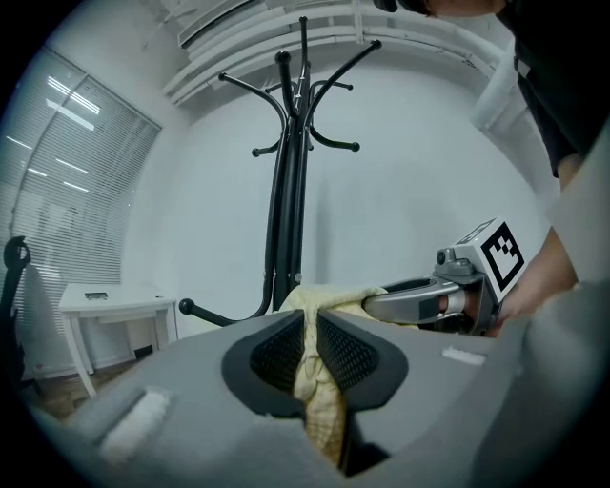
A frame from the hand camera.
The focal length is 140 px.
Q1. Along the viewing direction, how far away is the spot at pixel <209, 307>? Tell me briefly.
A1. 725 mm.

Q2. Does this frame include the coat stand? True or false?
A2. true

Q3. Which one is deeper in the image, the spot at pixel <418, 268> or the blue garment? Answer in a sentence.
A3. I'd need a view that shows the blue garment, and this one doesn't.

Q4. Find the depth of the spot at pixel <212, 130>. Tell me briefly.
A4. Roughly 1037 mm.

